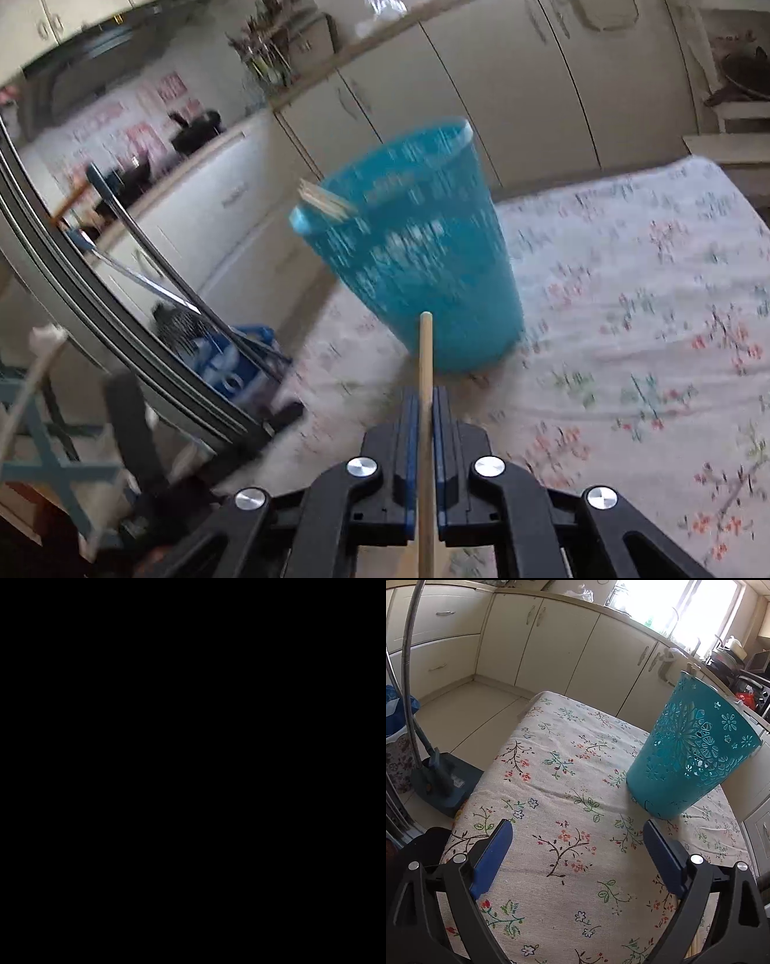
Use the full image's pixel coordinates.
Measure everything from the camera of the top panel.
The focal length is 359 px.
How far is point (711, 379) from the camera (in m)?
0.167
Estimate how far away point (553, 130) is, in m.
1.008
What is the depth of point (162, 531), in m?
0.139
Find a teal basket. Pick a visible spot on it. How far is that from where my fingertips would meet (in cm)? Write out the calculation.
Where the fingertips would meet: at (429, 409), depth ≈ 12.9 cm
Teal basket: at (417, 246), depth ≈ 19.8 cm
Ahead = object depth - fingertip depth = 19.8 - 12.9 = 6.9 cm
Right of the fingertips ≈ -0.6 cm
Down from the fingertips ≈ -7.2 cm
Distance = sqrt(ahead^2 + right^2 + down^2) = sqrt(6.9^2 + (-0.6)^2 + (-7.2)^2) = 10.0 cm
